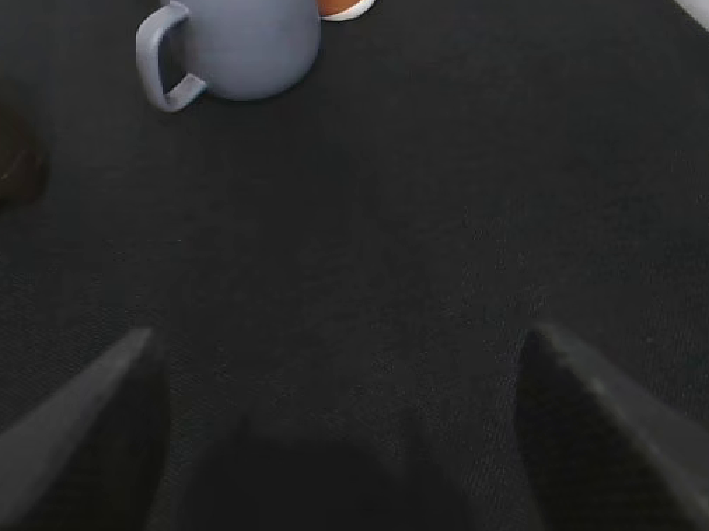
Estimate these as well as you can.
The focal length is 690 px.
[request] Give me the range from the camera to the point at (502, 315). In inches, please.
[reply] 7.7 in.
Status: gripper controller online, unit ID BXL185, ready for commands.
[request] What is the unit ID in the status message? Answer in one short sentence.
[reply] The unit ID is BXL185.
[request] How far into the scene is the point at (7, 257), counting from the camera, in inches?
[reply] 8.7 in.
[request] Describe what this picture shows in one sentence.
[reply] A grey mug with a handle sits on a dark surface near the top of the view, with parts of other objects at the edges and blurry dark gripper fingers at the bottom.
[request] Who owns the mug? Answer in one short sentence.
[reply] I can't tell from the photo who owns it.
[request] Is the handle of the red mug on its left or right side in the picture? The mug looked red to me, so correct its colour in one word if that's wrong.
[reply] Grey
[request] How far from the camera would you say the grey mug at pixel (236, 13) is, in inches?
[reply] 8.5 in.
[request] Given the point at (297, 275) and the point at (95, 62), return the one farther from the camera.
[reply] The point at (95, 62).
